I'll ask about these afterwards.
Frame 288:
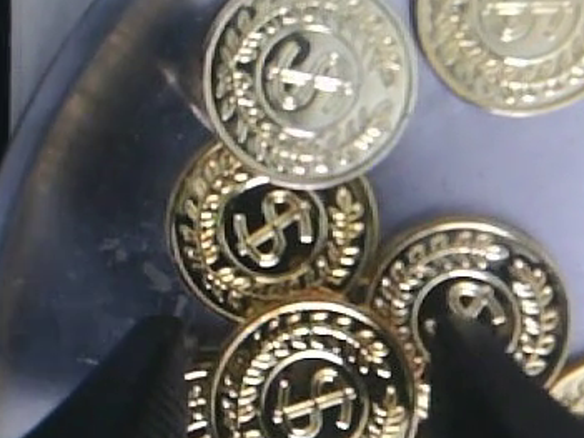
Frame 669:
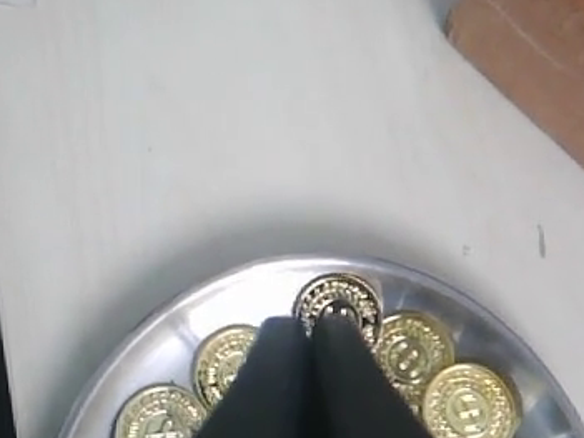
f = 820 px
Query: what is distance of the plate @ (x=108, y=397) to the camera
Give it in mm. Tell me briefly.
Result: From where the picture was taken, the plate @ (x=108, y=397) is about 309 millimetres away.
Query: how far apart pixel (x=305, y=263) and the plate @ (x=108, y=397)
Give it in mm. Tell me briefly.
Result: distance from pixel (x=305, y=263) to the plate @ (x=108, y=397) is roughly 88 millimetres
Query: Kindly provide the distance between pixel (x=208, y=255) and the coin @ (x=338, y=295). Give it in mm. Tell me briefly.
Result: Between pixel (x=208, y=255) and the coin @ (x=338, y=295), the distance is 55 millimetres.
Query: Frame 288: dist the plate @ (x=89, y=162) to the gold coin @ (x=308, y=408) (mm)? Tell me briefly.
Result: The Euclidean distance from the plate @ (x=89, y=162) to the gold coin @ (x=308, y=408) measures 53 millimetres.
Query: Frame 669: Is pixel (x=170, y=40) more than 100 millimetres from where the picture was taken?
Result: Yes.
